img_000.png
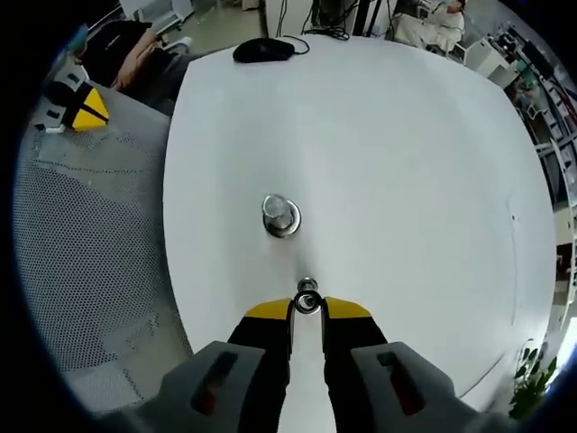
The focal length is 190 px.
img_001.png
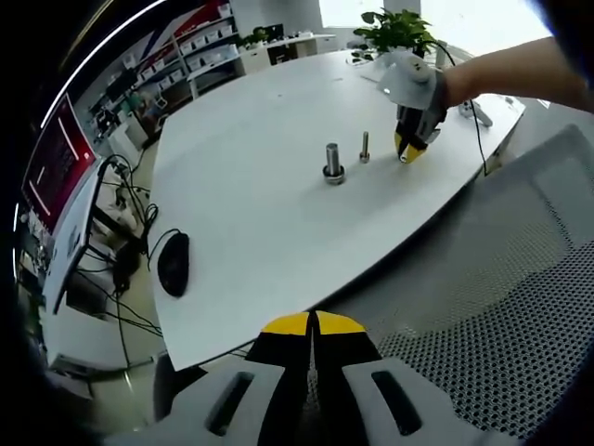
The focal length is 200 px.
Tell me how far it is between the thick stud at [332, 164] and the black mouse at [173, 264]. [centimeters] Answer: I get 30.1 centimeters.
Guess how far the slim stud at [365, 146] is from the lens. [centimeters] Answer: Maybe 31.5 centimeters.
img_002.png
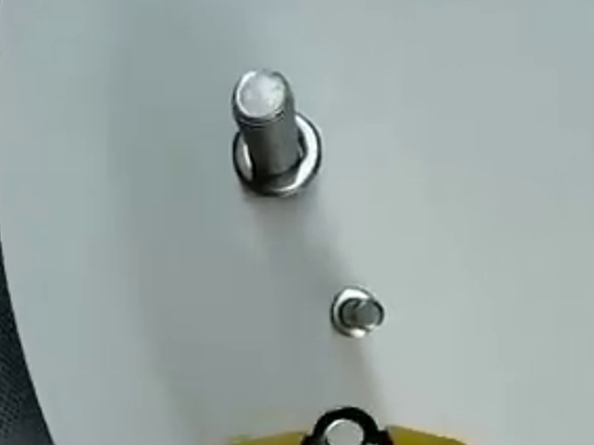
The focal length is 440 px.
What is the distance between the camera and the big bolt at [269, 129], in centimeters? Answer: About 13.7 centimeters.
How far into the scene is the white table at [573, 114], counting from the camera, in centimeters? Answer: Its depth is about 19.8 centimeters.
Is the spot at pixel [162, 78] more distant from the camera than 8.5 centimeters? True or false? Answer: True
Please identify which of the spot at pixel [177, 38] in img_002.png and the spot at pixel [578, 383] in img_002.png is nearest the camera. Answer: Going with the spot at pixel [578, 383] in img_002.png.
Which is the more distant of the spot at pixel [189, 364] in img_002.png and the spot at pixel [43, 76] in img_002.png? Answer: Probably the spot at pixel [43, 76] in img_002.png.
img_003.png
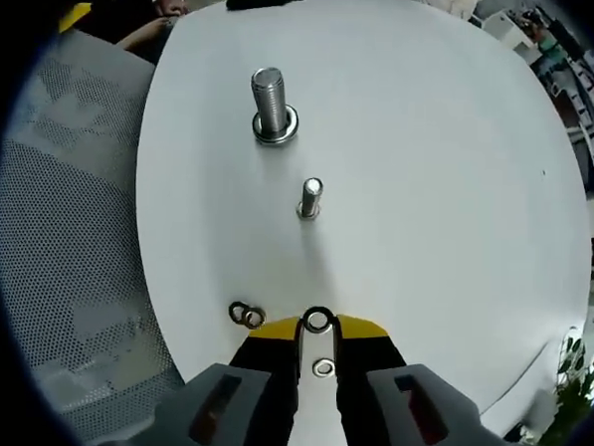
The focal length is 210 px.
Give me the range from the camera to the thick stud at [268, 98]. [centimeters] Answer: Estimated at 11.1 centimeters.
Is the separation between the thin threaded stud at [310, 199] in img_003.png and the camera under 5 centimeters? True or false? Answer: False
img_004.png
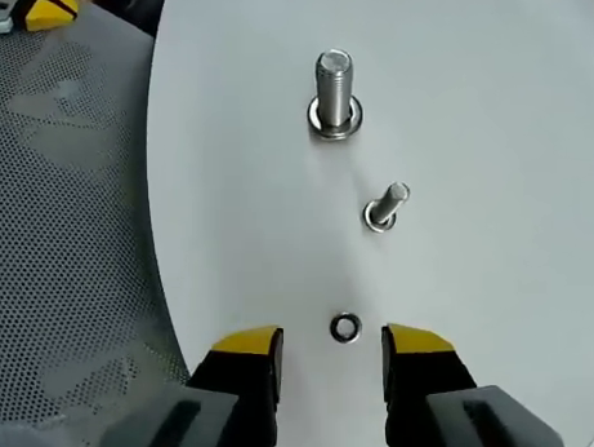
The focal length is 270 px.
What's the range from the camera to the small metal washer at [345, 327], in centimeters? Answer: That's 15.8 centimeters.
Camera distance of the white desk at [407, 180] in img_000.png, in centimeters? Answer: Somewhere near 20.8 centimeters.
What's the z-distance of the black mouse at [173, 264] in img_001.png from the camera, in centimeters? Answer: The depth is 25.8 centimeters.
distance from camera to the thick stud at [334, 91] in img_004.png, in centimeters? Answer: The thick stud at [334, 91] in img_004.png sits about 13.3 centimeters away.
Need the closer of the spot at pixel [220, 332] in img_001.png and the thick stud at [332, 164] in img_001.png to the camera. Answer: Closer: the spot at pixel [220, 332] in img_001.png
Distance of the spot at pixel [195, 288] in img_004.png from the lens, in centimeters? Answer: Approximately 17.4 centimeters.
